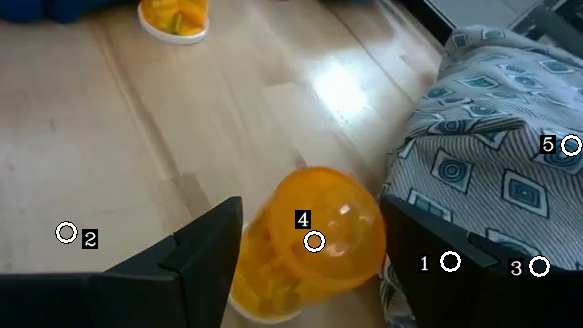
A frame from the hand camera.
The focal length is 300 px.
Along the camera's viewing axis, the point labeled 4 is 9.6 centimetres out.
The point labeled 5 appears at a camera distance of 10.8 centimetres.
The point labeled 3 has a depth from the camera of 5.8 centimetres.
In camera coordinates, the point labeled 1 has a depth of 6.8 centimetres.
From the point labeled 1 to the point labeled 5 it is 8.3 centimetres.
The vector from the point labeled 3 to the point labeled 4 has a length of 5.6 centimetres.
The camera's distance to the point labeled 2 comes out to 11.9 centimetres.
